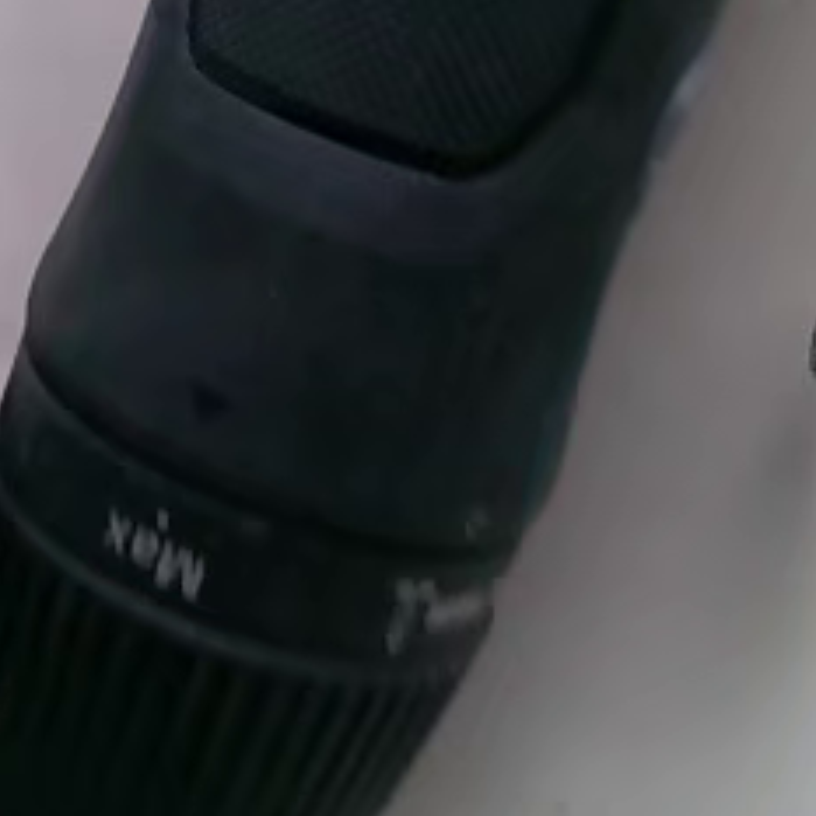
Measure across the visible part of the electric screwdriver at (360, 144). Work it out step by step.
True size ≈ 3.4 cm
Edges: (133, 55), (622, 248)
Size in pixels = √((622 − 133)² + (248 − 55)²) = 526 px
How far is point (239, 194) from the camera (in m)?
0.084
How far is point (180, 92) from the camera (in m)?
0.086
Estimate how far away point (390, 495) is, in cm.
8.6
